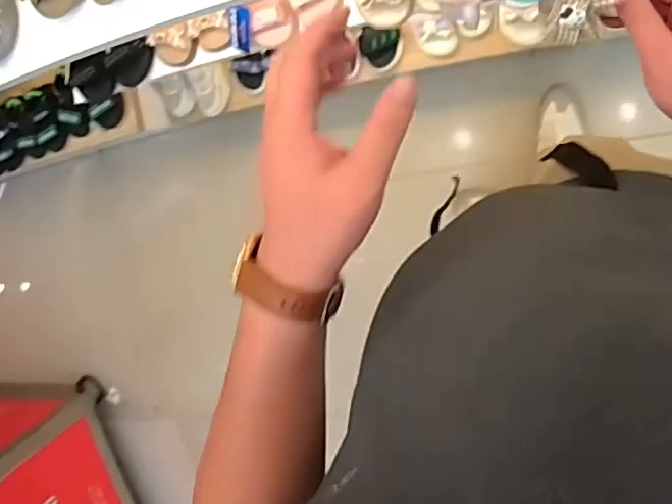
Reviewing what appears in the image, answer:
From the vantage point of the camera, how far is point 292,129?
351 mm

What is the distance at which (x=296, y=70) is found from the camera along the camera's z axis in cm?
35.4

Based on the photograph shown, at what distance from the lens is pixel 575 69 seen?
1.367m

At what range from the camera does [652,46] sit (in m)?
0.334

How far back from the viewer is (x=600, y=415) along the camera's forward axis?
213 mm

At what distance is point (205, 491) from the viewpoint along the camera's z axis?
0.389m

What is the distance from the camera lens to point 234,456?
38.0cm

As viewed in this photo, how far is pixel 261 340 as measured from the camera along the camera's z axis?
369 mm
